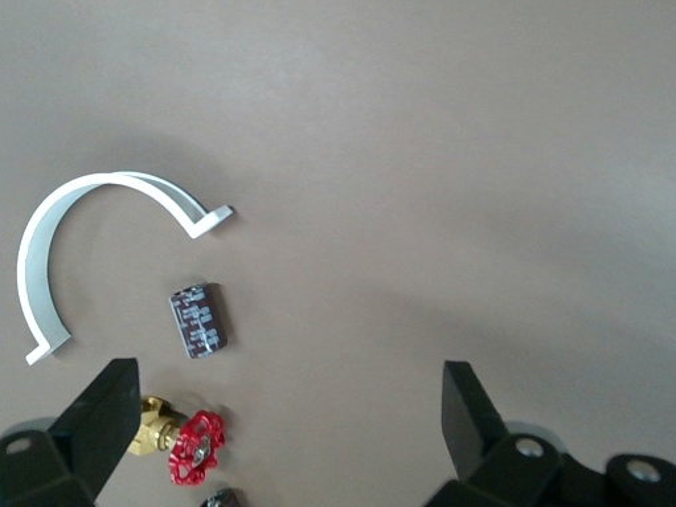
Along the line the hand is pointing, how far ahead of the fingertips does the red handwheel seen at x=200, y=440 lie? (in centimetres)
18.3 centimetres.
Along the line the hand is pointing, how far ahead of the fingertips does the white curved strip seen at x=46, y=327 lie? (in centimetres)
22.5 centimetres.
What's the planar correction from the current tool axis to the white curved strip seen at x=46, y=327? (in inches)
Left by 8.0 inches; down by 2.4 inches.
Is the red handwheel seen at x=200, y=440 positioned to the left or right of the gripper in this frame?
Left.
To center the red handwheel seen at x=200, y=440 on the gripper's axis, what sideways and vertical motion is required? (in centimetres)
Left by 7.6 centimetres; down by 12.6 centimetres.
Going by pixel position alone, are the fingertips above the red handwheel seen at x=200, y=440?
Yes.
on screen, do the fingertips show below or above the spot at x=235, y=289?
Below.
